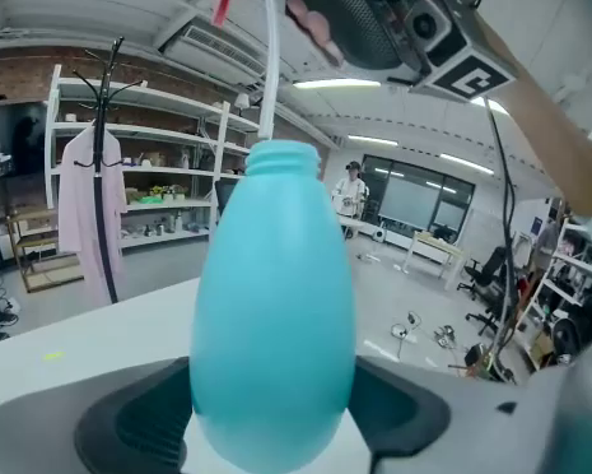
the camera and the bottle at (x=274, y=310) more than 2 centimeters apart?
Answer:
Yes
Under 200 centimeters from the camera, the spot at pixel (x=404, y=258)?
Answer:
No
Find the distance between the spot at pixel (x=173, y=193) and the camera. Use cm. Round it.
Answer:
About 233 centimeters from the camera.
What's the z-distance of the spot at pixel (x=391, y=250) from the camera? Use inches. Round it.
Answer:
Close to 208 inches.
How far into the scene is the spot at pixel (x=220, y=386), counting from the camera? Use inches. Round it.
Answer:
I'd say 2 inches.
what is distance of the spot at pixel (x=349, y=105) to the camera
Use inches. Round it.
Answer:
Depth: 146 inches.
